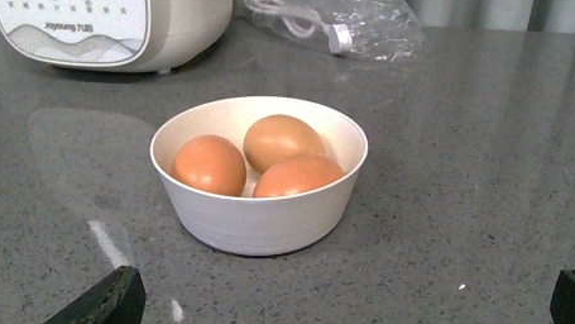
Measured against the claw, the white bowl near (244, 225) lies left.
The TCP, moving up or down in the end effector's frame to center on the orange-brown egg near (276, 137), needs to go 6 cm down.
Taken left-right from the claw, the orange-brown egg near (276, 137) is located 2 cm left.
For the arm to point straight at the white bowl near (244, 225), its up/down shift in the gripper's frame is 8 cm down.
